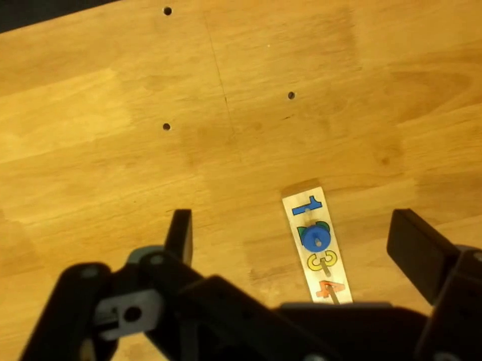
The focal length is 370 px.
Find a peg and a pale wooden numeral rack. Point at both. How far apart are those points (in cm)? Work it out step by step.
Peg: at (317, 243), depth ≈ 49.5 cm
Pale wooden numeral rack: at (313, 276), depth ≈ 52.3 cm
Gap in the image plane ≈ 5.2 cm
Depth gap = 52.3 - 49.5 = 2.8 cm
Total distance = √(gap in the image plane² + depth gap²) = √(5.2² + 2.8²) = 5.9 cm
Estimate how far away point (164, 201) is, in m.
0.494
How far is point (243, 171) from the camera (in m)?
0.483
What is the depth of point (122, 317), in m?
0.111
